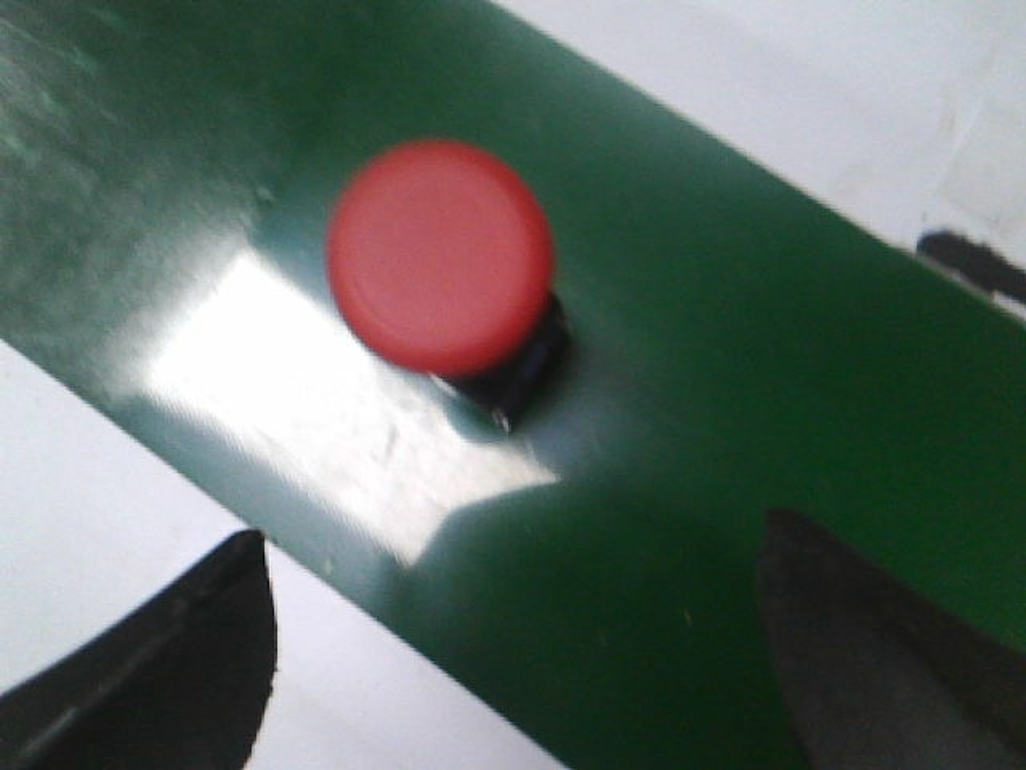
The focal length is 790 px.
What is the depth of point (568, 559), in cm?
19.3
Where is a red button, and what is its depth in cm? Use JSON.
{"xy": [440, 241], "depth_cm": 11.0}
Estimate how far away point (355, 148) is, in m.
0.211
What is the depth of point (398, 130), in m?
0.211
